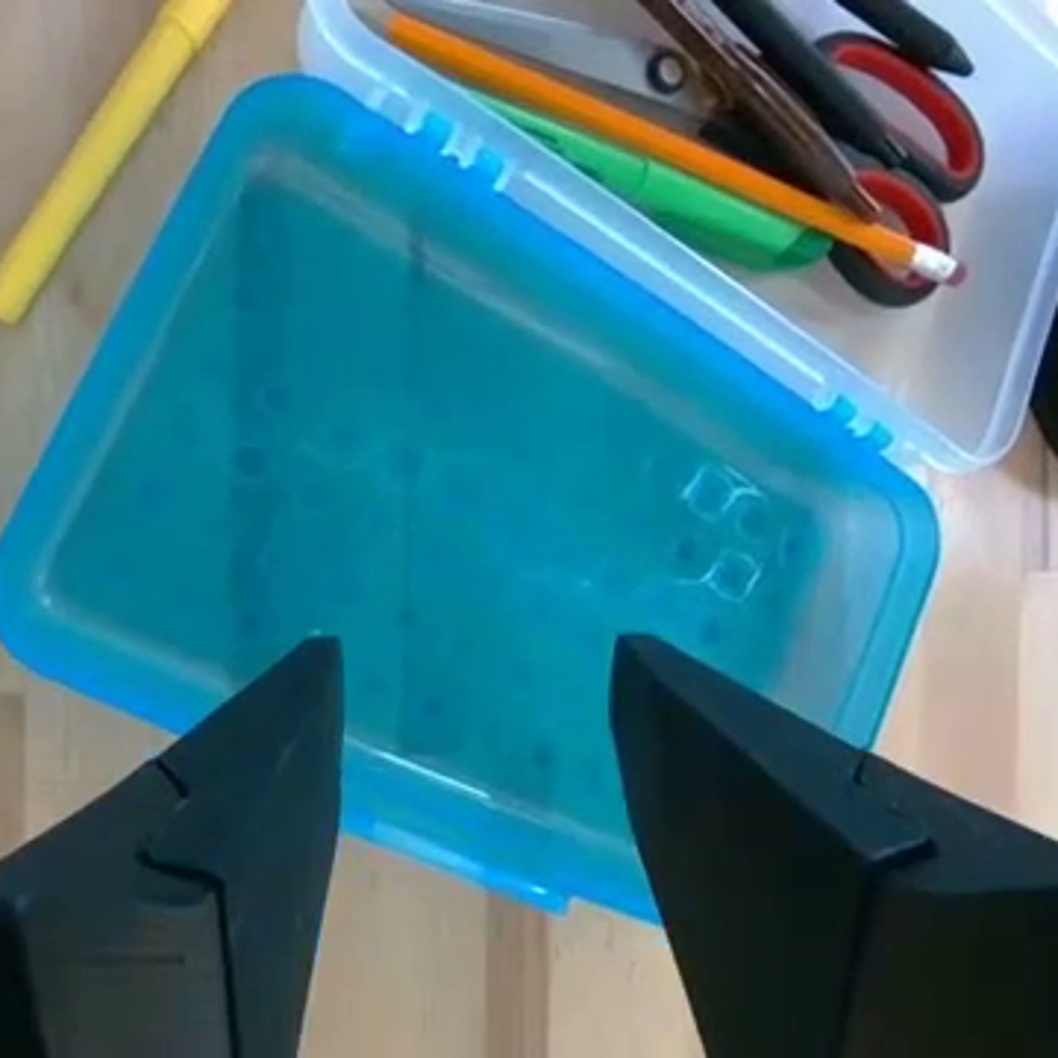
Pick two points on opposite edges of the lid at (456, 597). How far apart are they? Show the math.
Physical size ≈ 14.1 cm
Endpoints: (344, 816), (621, 278)
Apparent size = √((621 - 344)² + (816 - 278)²) = 605 px
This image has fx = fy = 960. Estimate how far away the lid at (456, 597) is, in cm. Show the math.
Distance = focal length × physical size / apparent size = 960 × 14.1 / 605 = 22.4 cm
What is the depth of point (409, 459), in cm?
23.8
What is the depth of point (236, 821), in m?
0.065
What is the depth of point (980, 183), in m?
0.292
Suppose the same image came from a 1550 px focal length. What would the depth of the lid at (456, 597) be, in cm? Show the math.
Distance = focal length × physical size / apparent size = 1550 × 14.1 / 605 = 36.1 cm
